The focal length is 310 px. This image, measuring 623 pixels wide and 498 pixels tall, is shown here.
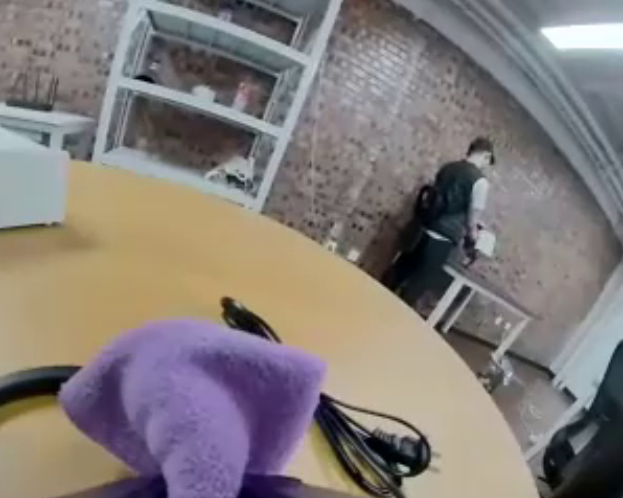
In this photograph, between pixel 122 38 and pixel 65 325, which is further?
pixel 122 38

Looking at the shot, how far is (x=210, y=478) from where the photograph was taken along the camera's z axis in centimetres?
7.2

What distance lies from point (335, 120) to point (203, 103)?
1.107m

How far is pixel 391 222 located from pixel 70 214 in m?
2.671

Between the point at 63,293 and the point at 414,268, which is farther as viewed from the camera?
the point at 414,268

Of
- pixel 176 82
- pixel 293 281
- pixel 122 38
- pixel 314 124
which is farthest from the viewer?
pixel 314 124

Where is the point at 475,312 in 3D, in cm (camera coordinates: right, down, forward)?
(182.0, 62.1, 343.5)

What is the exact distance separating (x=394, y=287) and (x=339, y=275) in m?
2.102

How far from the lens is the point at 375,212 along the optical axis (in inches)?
107.54

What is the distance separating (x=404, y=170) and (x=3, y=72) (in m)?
3.139

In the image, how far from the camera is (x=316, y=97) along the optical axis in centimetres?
229.5

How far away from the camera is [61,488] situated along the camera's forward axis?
76 millimetres

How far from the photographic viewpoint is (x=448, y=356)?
1.558 feet

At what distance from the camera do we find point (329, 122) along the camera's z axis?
2.382m

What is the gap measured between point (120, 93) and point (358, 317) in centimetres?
221.3

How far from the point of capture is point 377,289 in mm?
636

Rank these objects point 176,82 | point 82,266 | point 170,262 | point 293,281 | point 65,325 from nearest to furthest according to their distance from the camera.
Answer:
point 65,325, point 82,266, point 170,262, point 293,281, point 176,82

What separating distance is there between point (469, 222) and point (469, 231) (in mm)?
73

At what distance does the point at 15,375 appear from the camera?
9.9 centimetres

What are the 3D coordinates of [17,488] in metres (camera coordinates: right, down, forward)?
(-0.114, 0.095, 0.064)

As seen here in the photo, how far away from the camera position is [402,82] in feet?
8.001

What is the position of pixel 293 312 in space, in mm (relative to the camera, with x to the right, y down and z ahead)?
(-18, 70, 347)
